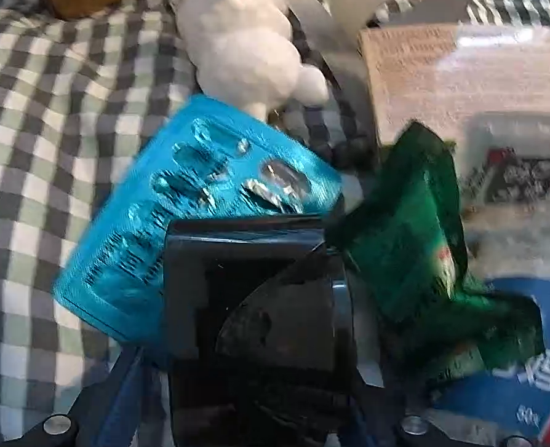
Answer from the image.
Is point 269,28 nearer to the camera than point 434,292, or the other way round?
point 434,292
Checking: how far is point 269,28 from point 9,287 (centimeters)? A rough figure will do. Digits only.
13
Distance of point 9,287 from the lens (centimeters)? A rough figure will do. Digits only.
9
Estimate the real-world distance between point 37,350 and point 434,292. Report lengths in centimeters. A rough figure will do. Digits only.
12
Check whether the distance from the camera to point 147,238 is below 6.2 cm. Answer yes or no.
No.
Using depth, how far is point 69,385 from point 366,187 (centimeters)? A rough figure will do. Digits only.
13
From where the camera is, is point 37,350 the more distant one compared to point 366,187? Answer yes or no.
No.
So how far away from us is point 69,385 in this picture (centimeters)? A rough figure will do. Digits only.
9
